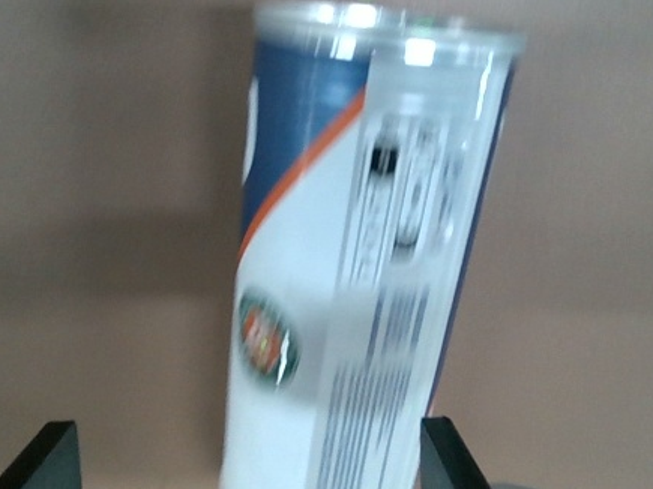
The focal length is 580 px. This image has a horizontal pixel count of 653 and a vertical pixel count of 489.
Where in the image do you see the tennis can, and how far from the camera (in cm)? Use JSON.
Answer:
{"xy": [361, 306], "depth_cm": 16.2}

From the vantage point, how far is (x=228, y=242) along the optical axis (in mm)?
232

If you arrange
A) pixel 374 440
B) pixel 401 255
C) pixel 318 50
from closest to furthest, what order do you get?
1. pixel 318 50
2. pixel 401 255
3. pixel 374 440

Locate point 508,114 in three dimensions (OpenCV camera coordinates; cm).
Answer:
(6.6, -4.8, 21.6)

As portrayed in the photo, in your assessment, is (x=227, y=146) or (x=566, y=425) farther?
(x=566, y=425)

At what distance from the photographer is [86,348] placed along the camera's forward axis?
0.824 ft

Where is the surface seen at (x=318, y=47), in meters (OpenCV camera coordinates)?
(-0.002, -0.047, 0.136)

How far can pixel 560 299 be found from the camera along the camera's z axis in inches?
9.95

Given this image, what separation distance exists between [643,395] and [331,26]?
0.236m

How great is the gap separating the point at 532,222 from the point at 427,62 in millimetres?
119

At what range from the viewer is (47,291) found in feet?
0.780

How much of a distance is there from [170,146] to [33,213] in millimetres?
63

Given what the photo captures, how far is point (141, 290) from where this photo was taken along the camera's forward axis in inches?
9.45

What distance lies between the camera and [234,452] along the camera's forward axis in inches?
7.97

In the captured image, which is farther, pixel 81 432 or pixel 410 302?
pixel 81 432

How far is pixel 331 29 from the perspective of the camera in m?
0.134

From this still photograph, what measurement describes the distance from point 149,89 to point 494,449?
8.97 inches

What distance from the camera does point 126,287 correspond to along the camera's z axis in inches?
9.41
